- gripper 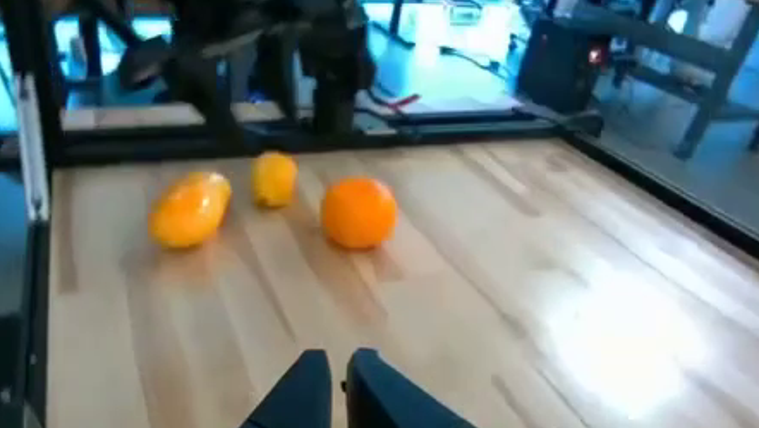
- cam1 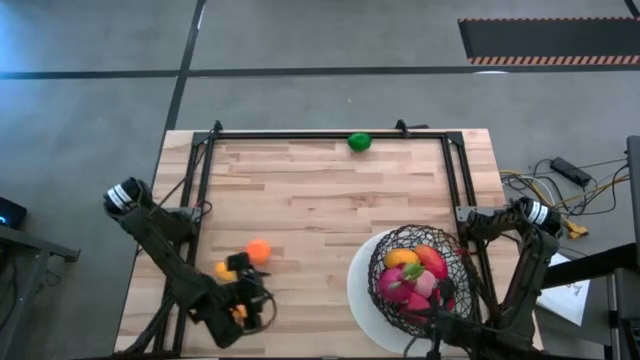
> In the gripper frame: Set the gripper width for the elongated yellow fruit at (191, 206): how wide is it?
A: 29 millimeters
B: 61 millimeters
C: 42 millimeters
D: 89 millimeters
B: 61 millimeters
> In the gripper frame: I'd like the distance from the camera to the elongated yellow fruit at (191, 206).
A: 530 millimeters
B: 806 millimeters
A: 530 millimeters
